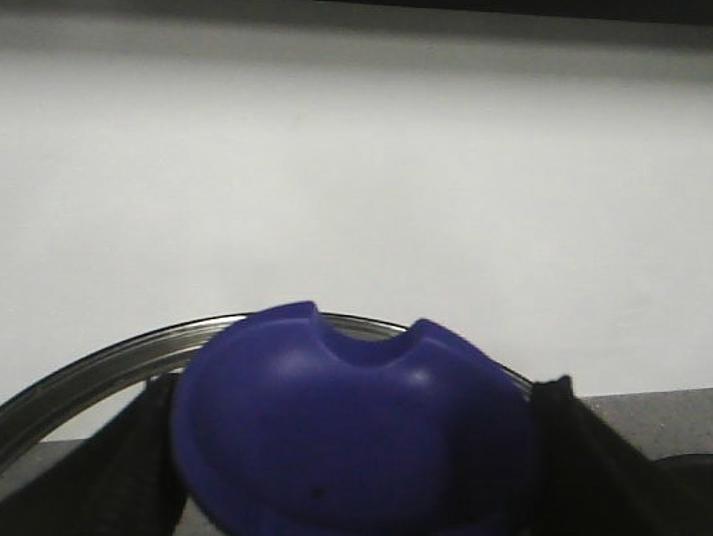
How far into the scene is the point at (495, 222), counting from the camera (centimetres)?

43.7

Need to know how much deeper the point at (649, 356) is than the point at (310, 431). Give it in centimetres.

42.5

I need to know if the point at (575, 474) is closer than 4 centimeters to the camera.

no

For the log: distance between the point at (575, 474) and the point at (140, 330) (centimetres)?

37.1

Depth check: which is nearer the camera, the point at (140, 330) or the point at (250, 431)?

point at (250, 431)

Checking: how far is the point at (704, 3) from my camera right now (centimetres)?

31.9

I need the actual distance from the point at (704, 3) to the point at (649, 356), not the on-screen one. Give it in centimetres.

29.9

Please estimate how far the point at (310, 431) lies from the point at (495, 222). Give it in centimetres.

34.8

